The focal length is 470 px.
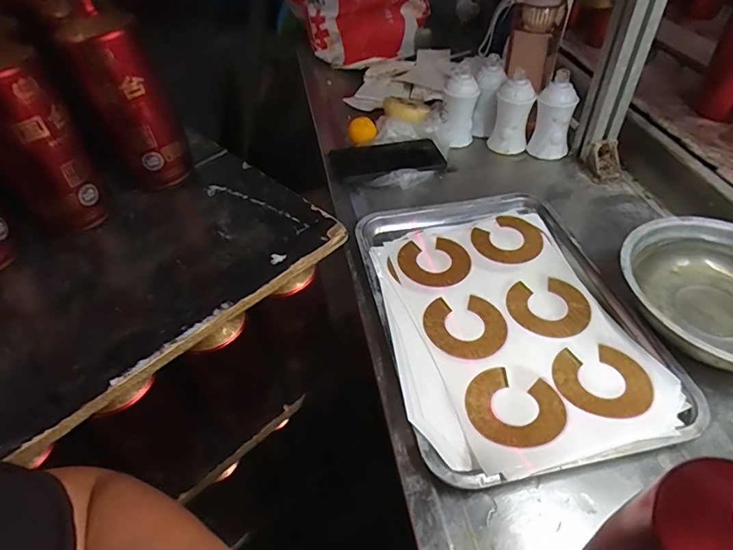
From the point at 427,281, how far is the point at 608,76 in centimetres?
38.2

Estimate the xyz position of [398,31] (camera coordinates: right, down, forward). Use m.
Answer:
(0.067, -0.498, 0.968)

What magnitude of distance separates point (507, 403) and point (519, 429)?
0.088 ft

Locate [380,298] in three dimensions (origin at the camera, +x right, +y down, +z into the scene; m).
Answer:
(0.015, 0.025, 0.504)

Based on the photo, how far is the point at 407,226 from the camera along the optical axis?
0.59 m

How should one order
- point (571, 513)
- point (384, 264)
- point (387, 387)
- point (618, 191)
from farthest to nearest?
point (618, 191) → point (384, 264) → point (387, 387) → point (571, 513)

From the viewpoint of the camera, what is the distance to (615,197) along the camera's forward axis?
2.130ft

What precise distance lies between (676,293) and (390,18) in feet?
2.45

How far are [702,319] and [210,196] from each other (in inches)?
21.41

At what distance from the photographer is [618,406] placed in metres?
0.41

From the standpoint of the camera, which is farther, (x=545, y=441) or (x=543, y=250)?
(x=543, y=250)

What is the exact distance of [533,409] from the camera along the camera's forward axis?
0.42m

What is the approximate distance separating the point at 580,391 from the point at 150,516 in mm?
358

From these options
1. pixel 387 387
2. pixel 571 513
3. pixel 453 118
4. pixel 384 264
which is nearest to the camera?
pixel 571 513

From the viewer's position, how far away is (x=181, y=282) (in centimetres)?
45.1

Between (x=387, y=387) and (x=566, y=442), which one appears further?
(x=387, y=387)

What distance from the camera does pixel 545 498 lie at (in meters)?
0.37

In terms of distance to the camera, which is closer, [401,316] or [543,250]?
[401,316]

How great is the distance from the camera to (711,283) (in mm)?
516

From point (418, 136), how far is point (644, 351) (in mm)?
448

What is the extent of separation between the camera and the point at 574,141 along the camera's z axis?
0.71 m

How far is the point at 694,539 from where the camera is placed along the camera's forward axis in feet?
0.68

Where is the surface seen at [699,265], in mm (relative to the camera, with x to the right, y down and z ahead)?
(363, -11, 515)
